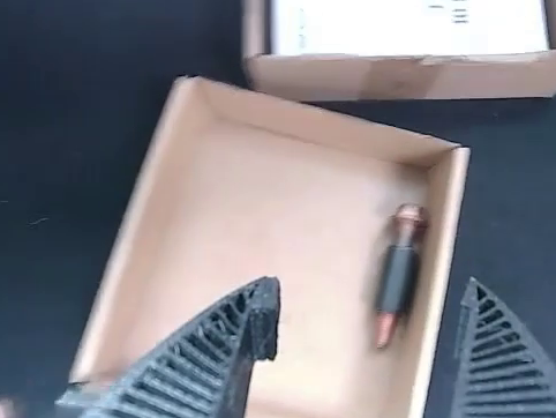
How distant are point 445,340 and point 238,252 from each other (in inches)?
4.84

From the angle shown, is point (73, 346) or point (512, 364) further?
point (73, 346)

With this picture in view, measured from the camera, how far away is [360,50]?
0.880 ft

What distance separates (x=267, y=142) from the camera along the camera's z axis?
303 millimetres

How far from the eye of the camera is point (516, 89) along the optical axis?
0.298 m

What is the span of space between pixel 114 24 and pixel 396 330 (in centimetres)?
24.6

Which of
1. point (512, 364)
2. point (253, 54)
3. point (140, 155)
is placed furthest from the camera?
point (140, 155)

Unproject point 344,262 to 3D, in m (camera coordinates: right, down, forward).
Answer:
(0.037, 0.030, 0.286)

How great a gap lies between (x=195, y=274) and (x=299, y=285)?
57mm

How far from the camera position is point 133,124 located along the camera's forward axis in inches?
12.26

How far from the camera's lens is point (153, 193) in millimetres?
262

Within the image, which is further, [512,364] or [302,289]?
[302,289]

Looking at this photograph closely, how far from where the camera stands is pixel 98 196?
0.303m

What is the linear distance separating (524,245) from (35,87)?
0.983ft

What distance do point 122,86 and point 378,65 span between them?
0.152 meters

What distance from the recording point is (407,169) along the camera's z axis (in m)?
0.297

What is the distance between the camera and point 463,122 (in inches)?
12.09

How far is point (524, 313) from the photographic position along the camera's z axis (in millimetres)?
285

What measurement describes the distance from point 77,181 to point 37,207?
0.026 meters

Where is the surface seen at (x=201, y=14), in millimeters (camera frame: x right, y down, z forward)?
(-47, -120, 327)

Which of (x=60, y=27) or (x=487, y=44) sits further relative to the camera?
(x=60, y=27)

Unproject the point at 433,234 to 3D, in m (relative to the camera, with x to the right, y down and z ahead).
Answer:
(0.080, 0.013, 0.266)

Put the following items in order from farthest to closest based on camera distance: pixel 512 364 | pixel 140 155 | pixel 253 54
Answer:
pixel 140 155 > pixel 253 54 > pixel 512 364
